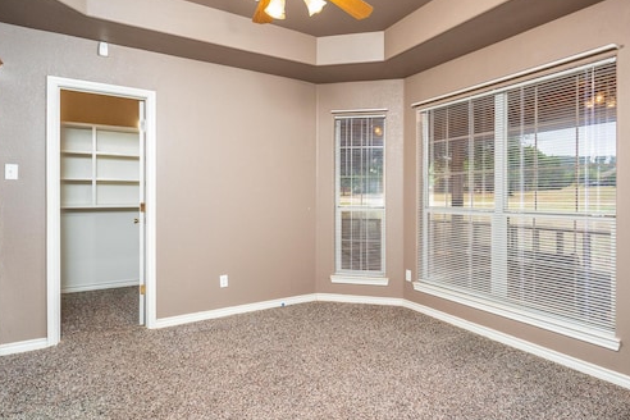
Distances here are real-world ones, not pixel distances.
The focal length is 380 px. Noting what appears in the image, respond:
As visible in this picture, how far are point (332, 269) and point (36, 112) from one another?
305 cm

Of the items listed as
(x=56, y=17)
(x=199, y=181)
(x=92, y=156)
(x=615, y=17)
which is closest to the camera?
(x=615, y=17)

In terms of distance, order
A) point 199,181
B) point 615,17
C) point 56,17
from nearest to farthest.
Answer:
point 615,17 < point 56,17 < point 199,181

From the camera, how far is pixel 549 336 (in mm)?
2677

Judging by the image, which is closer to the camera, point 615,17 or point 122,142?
point 615,17

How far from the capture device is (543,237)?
275cm

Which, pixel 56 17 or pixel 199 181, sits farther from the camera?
pixel 199 181

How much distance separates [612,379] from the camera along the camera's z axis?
2292mm

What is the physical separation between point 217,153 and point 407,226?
2.13 m

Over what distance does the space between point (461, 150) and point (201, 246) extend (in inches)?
105

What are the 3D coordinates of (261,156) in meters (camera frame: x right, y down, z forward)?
(-0.55, -0.57, 4.06)

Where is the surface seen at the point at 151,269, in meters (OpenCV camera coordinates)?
(-1.46, 0.53, 3.60)

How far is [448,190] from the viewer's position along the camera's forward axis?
11.8 feet

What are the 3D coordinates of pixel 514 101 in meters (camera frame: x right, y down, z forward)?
(1.65, -0.90, 2.92)

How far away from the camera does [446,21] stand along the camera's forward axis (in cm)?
279

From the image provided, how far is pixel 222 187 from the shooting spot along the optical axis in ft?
12.7

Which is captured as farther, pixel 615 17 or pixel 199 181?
pixel 199 181

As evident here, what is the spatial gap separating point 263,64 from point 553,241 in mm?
3062

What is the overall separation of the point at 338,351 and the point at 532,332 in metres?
1.51

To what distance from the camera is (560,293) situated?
2.64 m

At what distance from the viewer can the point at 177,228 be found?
12.1 feet

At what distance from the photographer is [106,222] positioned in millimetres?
5083

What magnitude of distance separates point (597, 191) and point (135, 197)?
16.9 feet
